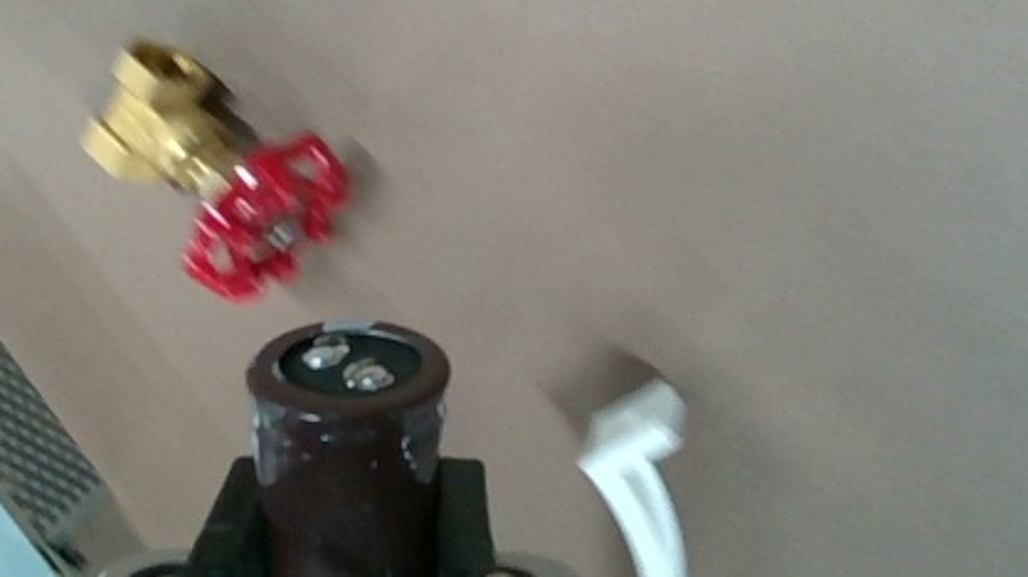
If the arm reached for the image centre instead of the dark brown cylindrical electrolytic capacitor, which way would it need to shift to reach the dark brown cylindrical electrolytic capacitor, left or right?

left

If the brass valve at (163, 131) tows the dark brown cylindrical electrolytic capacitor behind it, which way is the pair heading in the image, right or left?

left

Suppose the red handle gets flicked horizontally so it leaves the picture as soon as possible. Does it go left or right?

left

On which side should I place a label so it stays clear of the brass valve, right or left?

right

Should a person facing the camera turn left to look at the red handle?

no

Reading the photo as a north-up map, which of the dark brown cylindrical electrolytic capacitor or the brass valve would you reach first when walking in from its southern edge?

the dark brown cylindrical electrolytic capacitor

